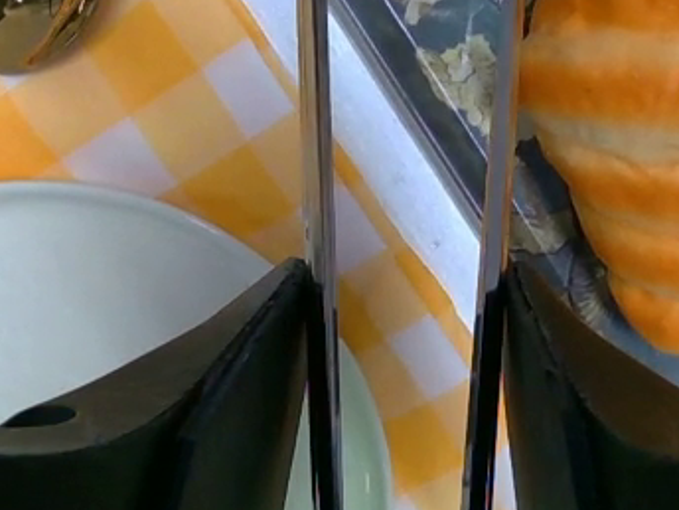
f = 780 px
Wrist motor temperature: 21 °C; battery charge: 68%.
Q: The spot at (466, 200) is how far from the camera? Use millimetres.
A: 247
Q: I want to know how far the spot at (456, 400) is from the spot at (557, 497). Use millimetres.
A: 177
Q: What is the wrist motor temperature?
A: The wrist motor temperature is 21 °C.
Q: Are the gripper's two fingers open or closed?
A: Open
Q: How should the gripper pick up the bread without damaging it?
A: Close the jaws gently around its sides so the soft pastry isn't crushed.
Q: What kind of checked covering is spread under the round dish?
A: Tablecloth
